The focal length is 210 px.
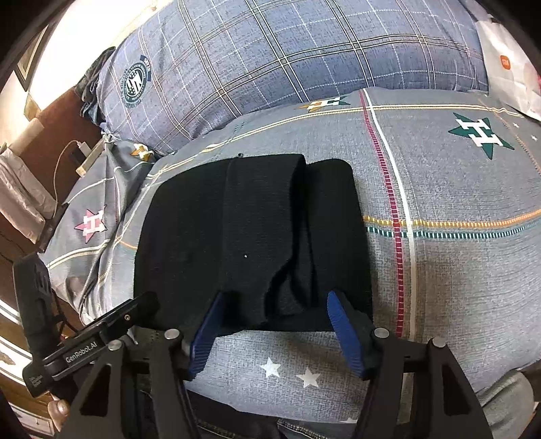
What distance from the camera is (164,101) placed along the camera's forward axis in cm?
40.6

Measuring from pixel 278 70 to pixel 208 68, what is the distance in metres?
0.166

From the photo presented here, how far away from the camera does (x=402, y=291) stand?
0.120 metres

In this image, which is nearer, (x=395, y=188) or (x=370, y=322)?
(x=370, y=322)

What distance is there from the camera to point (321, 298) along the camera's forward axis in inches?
4.48

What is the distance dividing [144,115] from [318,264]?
0.622 meters

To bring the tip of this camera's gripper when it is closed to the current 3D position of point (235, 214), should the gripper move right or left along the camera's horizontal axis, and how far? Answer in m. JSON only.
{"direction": "left", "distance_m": 0.026}

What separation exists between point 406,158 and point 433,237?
0.087m

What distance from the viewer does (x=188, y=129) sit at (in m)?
0.462

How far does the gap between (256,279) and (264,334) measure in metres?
0.057

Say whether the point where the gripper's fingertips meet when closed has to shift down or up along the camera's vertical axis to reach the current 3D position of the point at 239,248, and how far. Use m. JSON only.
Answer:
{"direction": "up", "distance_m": 0.029}

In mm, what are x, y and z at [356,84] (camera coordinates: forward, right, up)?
(323, 175, 319)

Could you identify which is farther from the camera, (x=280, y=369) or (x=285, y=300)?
(x=280, y=369)

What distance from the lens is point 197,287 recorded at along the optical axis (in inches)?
5.54

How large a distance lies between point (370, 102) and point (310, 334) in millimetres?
324

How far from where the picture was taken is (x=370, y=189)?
0.164m

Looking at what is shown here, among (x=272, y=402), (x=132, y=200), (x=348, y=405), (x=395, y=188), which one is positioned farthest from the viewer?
(x=132, y=200)

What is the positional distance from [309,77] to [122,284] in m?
0.513

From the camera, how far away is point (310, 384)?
122 mm

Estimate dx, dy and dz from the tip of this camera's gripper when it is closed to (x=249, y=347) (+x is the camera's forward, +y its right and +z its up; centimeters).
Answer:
(2.0, -2.0, -5.2)

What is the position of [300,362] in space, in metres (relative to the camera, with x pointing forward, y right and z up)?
(0.130, 0.020, -0.090)

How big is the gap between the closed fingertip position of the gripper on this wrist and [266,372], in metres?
0.068

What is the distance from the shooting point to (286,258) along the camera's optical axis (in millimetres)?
118

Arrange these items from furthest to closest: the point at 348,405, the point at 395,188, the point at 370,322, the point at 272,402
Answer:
the point at 395,188
the point at 272,402
the point at 348,405
the point at 370,322

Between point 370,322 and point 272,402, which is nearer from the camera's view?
point 370,322

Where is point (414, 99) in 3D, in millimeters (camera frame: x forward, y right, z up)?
(217, 223, 216)

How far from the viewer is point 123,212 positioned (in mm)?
402
